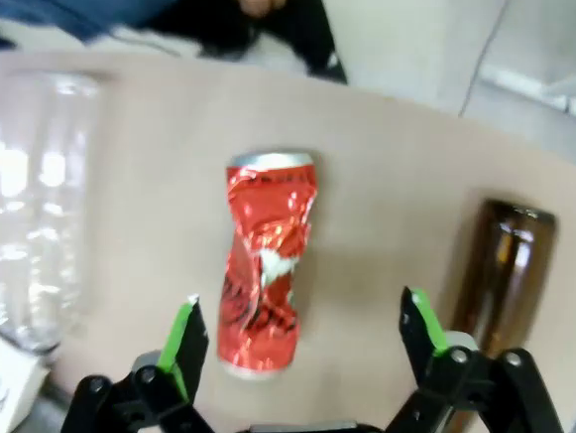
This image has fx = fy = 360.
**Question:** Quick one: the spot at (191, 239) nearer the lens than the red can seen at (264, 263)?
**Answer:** No.

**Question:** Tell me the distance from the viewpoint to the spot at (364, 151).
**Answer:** Around 22.3 centimetres.

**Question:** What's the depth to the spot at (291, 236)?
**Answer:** Around 19.6 centimetres.

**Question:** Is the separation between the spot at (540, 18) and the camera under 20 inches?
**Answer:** No.

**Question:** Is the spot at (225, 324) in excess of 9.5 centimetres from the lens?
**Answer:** Yes.

